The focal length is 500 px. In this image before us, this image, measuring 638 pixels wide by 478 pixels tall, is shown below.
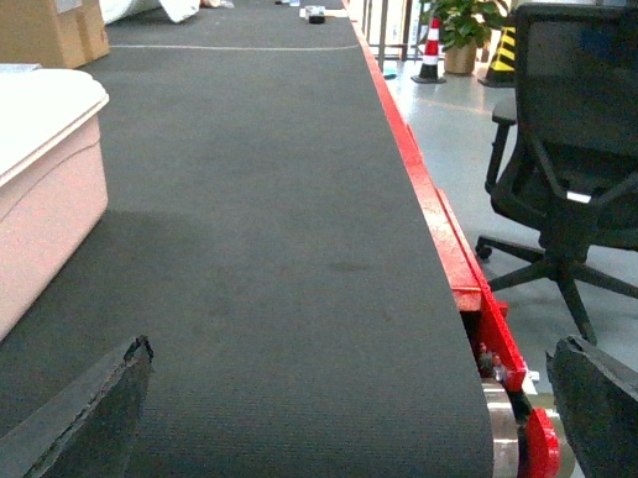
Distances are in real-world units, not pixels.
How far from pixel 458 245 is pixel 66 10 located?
1.152 meters

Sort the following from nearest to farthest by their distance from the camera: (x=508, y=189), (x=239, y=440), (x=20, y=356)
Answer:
1. (x=239, y=440)
2. (x=20, y=356)
3. (x=508, y=189)

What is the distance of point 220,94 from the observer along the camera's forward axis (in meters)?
1.059

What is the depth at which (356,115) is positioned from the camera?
946 mm

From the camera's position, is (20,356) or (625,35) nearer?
(20,356)

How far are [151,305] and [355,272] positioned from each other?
0.650 ft

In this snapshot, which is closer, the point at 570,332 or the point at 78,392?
the point at 78,392

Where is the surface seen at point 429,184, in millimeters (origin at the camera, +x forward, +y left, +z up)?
(691, -153, 76)

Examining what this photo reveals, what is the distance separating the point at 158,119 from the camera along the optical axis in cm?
91.4

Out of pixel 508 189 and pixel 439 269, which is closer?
pixel 439 269

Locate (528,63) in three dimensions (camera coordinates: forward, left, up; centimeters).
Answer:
(126.7, -53.3, 44.9)

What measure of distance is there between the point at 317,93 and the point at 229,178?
46.9 centimetres

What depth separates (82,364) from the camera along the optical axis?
0.383 m

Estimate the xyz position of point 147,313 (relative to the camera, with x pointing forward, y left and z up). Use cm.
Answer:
(43.6, 15.3, -6.6)

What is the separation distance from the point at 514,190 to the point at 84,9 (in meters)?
1.335

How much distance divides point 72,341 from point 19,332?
50mm

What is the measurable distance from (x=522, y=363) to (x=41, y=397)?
1.203ft

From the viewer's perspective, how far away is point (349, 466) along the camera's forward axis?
351 mm

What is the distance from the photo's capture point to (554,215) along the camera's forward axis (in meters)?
1.386

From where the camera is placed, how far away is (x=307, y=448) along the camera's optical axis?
13.79 inches

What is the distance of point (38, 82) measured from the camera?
48.3 centimetres

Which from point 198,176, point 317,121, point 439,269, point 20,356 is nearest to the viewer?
point 20,356

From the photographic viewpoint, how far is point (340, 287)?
1.563ft
